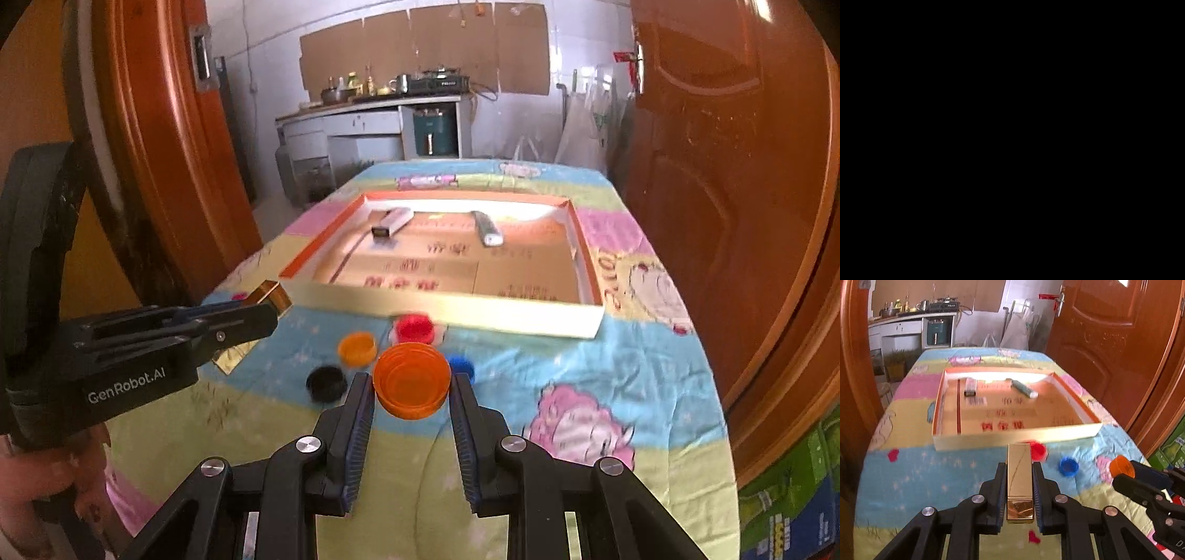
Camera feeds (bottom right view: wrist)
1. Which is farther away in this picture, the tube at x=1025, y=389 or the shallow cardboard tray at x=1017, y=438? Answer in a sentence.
I'd go with the tube.
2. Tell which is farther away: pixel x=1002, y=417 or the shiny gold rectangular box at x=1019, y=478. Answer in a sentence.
Pixel x=1002, y=417 is the farther one.
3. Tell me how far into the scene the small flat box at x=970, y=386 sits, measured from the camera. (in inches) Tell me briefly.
Close to 13.3 inches.
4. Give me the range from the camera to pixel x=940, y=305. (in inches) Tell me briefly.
46.3 inches, roughly.
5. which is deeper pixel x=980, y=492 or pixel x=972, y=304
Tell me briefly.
Pixel x=972, y=304, I'd say.
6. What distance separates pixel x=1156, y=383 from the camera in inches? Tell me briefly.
Looks like 17.4 inches.
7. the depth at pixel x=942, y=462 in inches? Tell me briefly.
8.2 inches, roughly.
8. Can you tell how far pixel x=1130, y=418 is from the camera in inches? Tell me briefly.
Around 22.0 inches.
